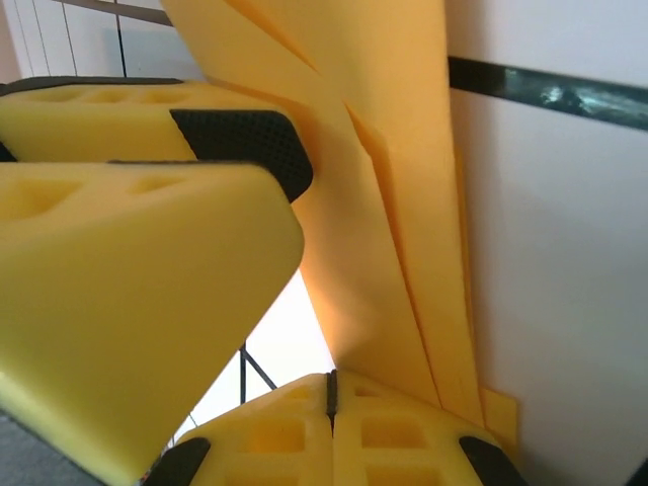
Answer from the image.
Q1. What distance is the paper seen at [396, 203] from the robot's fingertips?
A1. I estimate 2 inches.

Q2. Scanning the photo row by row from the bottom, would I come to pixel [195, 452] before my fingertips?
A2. Yes.

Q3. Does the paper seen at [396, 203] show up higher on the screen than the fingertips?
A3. Yes.

